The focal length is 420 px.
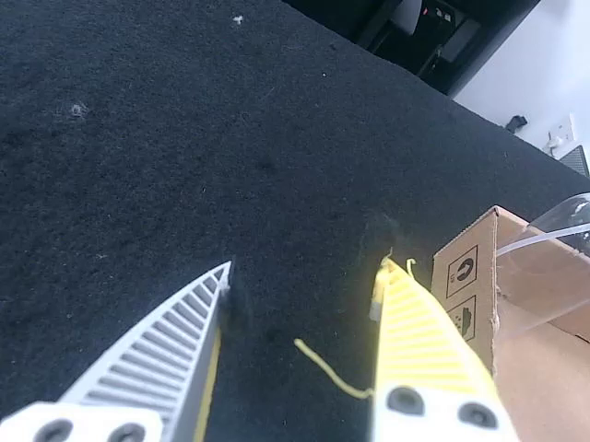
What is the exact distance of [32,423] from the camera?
64mm

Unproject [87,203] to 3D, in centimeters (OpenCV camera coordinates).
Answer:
(-9.0, -0.5, 19.2)

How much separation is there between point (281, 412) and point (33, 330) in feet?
0.328

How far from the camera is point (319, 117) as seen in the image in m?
0.284

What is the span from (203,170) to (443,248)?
0.143 meters

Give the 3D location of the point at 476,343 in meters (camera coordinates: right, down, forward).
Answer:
(0.078, 0.052, 0.172)

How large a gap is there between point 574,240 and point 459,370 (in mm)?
130

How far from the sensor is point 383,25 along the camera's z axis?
70.4 centimetres

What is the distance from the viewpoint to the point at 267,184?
235 mm

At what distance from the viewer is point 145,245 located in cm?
19.0

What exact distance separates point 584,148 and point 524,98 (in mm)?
302

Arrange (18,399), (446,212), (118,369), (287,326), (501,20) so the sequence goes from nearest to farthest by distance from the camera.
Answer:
(118,369), (18,399), (287,326), (446,212), (501,20)

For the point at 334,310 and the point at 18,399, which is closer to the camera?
the point at 18,399

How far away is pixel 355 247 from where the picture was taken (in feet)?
0.760

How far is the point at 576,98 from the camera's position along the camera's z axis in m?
1.380

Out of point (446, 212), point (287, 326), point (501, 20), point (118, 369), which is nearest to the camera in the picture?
point (118, 369)

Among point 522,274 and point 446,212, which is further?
point 446,212

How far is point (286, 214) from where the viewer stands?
0.228 meters

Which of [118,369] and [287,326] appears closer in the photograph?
[118,369]

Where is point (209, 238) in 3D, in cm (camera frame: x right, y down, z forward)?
(-3.6, 1.1, 20.3)

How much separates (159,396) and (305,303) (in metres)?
0.130

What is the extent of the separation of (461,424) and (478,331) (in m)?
0.114

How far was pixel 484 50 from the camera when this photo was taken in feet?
4.671
